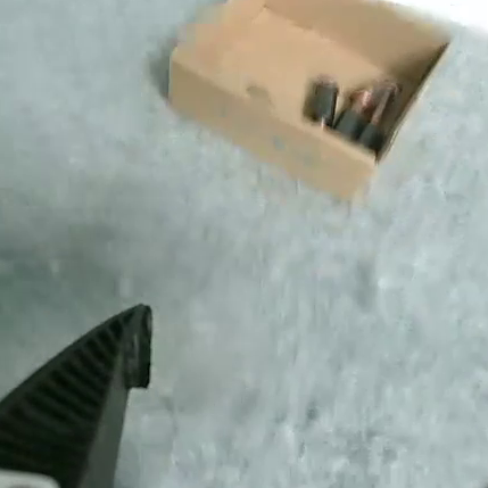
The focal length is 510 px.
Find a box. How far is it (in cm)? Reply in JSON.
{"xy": [264, 124], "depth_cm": 33.2}
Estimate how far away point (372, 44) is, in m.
0.41
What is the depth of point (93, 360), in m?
0.11
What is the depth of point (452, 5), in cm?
44.9
